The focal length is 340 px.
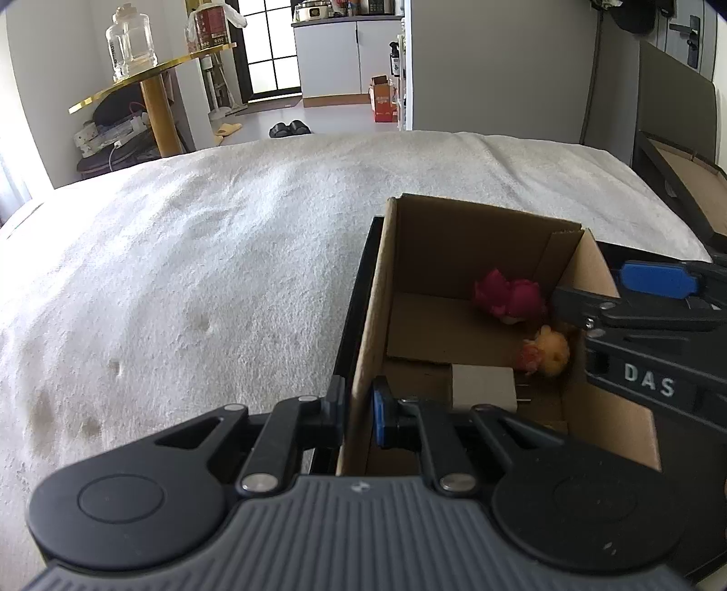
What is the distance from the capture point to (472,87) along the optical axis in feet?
3.842

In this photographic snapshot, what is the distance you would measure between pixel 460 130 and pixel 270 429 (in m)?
1.569

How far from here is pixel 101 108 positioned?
102.7cm

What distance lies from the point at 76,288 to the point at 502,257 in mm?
493

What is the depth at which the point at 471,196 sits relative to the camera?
16.16 inches

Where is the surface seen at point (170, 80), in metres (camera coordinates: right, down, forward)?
(-0.806, -0.951, 1.055)

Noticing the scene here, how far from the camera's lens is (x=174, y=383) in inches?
9.09

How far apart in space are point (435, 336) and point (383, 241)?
0.301 ft

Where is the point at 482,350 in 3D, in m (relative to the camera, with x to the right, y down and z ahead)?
(0.089, 0.035, 0.227)

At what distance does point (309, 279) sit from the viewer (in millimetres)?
304

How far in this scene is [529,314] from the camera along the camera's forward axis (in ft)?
0.726

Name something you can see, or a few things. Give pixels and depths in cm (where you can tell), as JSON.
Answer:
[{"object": "white plug adapter", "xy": [484, 387], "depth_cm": 19.4}, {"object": "cardboard box", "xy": [370, 336]}, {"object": "pink plush-looking toy", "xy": [508, 298], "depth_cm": 22.3}, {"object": "white blanket", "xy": [204, 272], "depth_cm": 32.3}]

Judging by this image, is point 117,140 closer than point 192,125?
Yes

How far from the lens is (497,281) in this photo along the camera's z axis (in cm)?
22.1

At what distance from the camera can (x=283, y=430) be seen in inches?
3.12

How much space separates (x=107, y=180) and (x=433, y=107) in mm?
1268

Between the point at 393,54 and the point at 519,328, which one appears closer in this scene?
the point at 519,328

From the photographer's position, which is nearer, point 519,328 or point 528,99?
point 519,328
